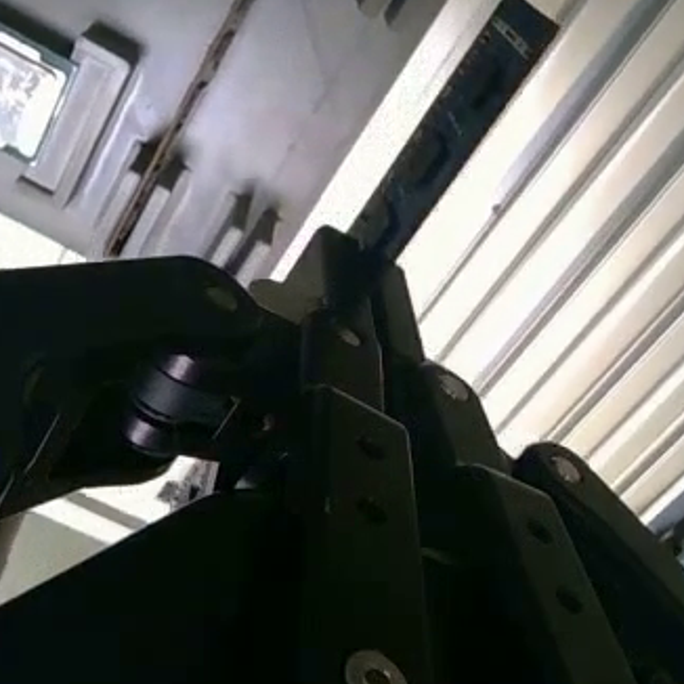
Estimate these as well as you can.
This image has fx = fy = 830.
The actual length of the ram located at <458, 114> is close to 49 millimeters.
